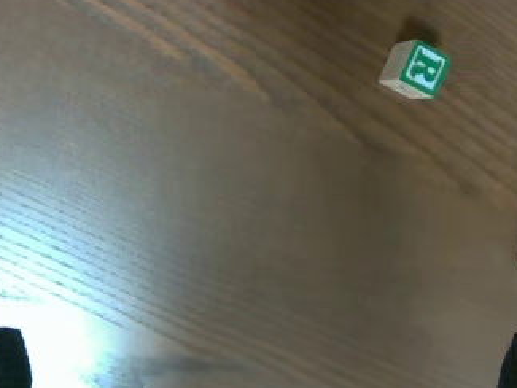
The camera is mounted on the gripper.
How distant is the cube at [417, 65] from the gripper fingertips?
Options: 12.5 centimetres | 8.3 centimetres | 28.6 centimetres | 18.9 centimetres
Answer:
28.6 centimetres
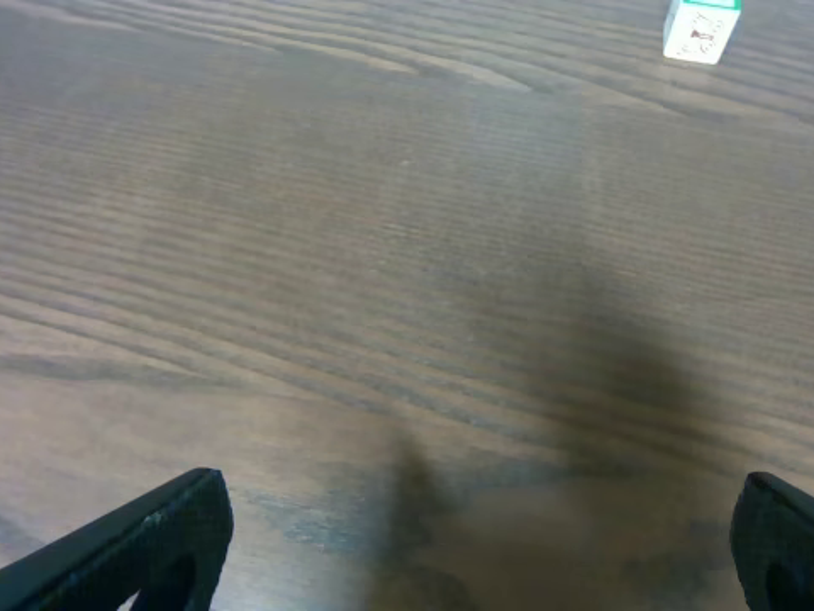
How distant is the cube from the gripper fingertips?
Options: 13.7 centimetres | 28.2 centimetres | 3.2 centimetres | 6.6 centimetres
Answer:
28.2 centimetres
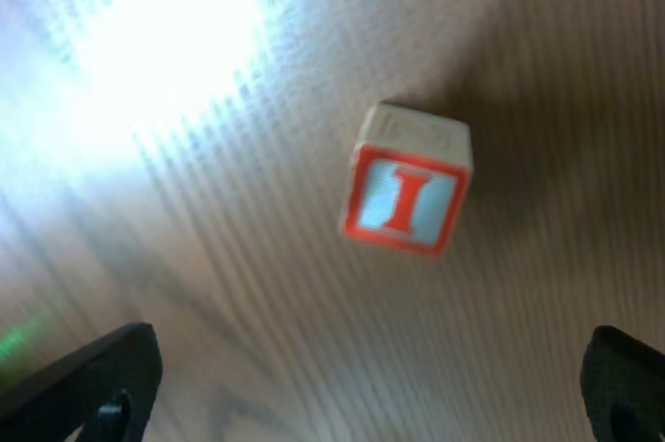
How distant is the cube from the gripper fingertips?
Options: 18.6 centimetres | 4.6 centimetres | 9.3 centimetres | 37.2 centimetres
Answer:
4.6 centimetres
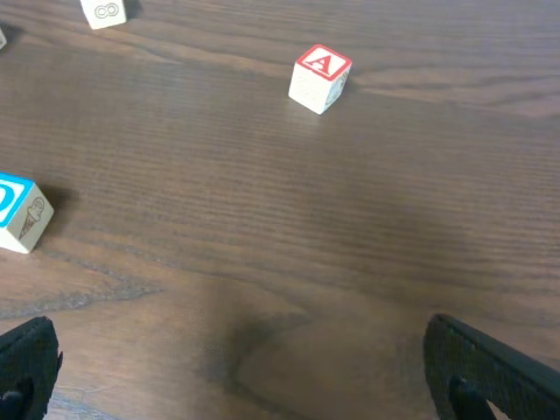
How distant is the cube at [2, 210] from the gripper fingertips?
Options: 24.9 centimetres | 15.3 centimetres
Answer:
15.3 centimetres
